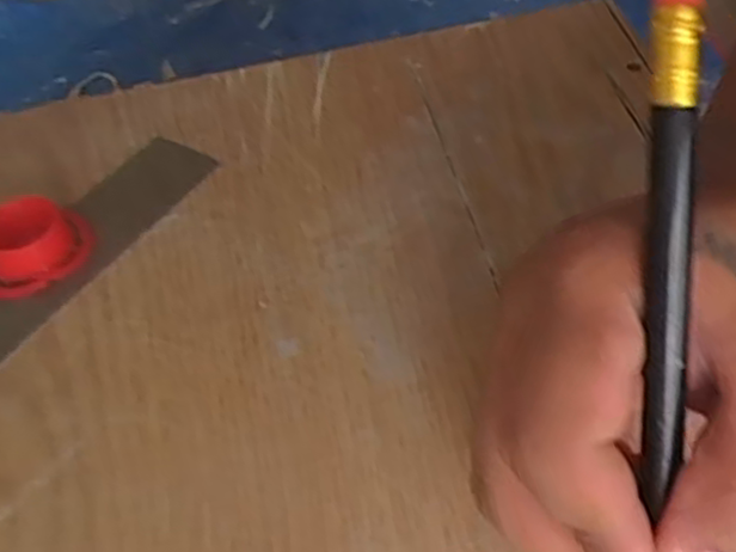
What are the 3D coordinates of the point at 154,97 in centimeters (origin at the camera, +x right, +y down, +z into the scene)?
(-9.3, -7.8, 37.1)

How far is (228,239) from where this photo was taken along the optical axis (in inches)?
12.30

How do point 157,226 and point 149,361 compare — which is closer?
point 149,361

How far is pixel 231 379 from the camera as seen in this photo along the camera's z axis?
272mm

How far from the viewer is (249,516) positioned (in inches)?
9.46

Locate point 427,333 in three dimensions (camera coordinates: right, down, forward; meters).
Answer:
(0.019, 0.019, 0.273)

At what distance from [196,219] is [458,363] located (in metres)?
0.12

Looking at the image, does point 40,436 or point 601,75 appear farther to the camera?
point 601,75

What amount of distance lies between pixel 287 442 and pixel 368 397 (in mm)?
28

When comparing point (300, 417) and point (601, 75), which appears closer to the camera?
point (300, 417)

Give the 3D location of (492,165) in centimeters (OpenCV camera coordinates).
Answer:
(4.8, -4.3, 32.1)

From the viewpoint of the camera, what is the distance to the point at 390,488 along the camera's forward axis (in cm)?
24.0

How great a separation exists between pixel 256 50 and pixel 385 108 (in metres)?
1.22

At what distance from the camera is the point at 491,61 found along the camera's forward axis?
364mm

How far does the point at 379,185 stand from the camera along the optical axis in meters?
0.32

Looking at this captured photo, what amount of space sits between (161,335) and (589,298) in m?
0.16

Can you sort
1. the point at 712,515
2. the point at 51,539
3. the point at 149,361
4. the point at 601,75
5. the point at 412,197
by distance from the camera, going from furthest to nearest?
1. the point at 601,75
2. the point at 412,197
3. the point at 149,361
4. the point at 51,539
5. the point at 712,515

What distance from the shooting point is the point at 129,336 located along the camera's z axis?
0.29m

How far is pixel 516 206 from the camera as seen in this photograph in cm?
30.6

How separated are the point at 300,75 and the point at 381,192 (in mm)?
85

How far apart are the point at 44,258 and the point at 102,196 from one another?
0.139 feet

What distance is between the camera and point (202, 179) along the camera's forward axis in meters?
0.34

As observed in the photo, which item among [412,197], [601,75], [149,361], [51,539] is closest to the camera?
[51,539]
